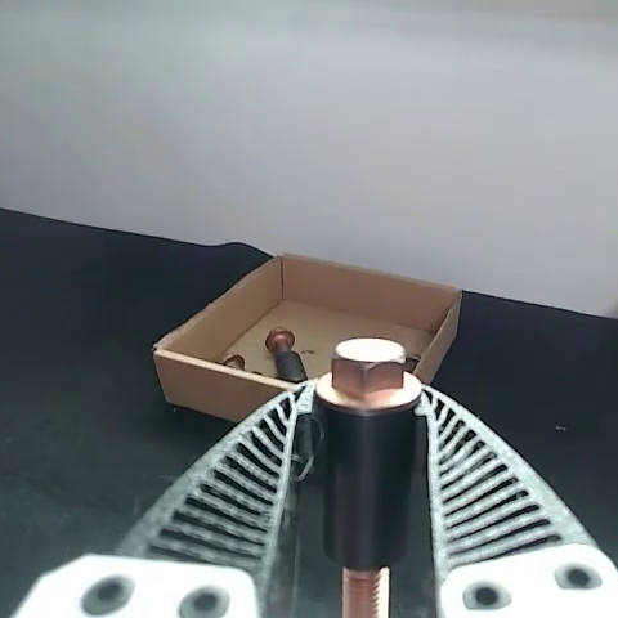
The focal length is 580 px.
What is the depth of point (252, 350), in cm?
44.1
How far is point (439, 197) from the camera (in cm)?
49.6
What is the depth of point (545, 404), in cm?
40.3
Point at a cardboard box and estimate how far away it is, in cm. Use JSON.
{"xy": [331, 303], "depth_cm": 48.7}
